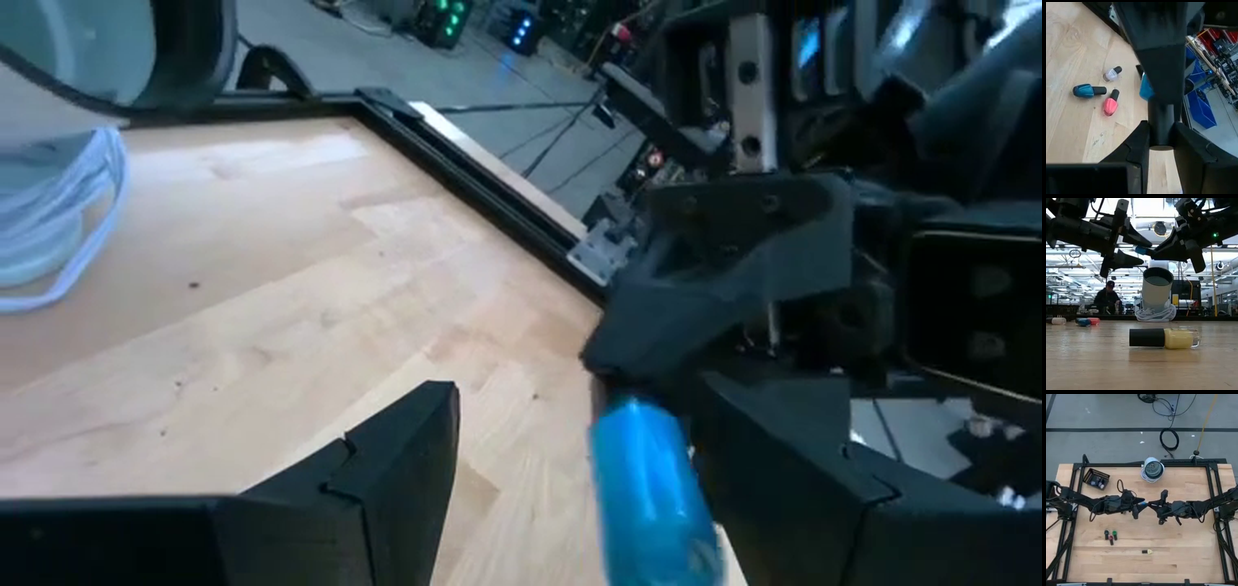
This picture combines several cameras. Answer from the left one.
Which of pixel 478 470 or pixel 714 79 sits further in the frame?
pixel 478 470

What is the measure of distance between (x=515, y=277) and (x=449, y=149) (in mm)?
200

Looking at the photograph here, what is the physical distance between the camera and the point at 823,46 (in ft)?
0.46

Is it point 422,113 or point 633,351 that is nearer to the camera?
point 633,351

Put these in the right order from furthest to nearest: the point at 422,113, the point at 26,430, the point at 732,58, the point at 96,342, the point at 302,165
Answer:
the point at 422,113 → the point at 302,165 → the point at 96,342 → the point at 26,430 → the point at 732,58

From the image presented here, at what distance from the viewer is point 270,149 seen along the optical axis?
43.3 centimetres

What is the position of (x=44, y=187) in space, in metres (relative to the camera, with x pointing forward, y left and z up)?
(0.235, 0.217, 0.050)

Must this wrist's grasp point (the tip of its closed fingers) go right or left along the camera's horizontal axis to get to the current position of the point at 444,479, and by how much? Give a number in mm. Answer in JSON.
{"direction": "left", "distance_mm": 24}

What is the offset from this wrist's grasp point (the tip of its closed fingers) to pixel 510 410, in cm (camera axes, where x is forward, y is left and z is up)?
(24.5, 2.0, -5.5)

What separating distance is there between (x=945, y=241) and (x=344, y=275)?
12.87 inches

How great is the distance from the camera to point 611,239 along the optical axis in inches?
24.97

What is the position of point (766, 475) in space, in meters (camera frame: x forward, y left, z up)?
(0.079, -0.036, -0.027)

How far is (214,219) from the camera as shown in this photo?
0.34 m

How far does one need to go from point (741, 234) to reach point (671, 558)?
100mm

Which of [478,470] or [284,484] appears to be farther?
[478,470]

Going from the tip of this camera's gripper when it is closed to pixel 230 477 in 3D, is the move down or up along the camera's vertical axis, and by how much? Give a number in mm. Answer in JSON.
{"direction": "down", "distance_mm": 58}

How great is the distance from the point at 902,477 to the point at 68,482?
0.839 feet

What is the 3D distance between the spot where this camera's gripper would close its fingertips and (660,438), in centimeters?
2.6

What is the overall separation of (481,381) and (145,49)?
0.25 metres

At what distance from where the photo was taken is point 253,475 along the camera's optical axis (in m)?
0.23

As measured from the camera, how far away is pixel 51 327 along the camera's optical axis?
0.760ft

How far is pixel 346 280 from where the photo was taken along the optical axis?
0.36 meters

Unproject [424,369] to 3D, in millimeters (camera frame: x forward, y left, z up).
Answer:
(339, 65, -46)

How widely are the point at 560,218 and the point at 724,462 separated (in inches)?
22.66

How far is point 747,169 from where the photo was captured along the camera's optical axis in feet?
0.50

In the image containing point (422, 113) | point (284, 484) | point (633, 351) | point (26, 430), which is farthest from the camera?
point (422, 113)

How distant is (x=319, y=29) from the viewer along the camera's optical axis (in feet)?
10.39
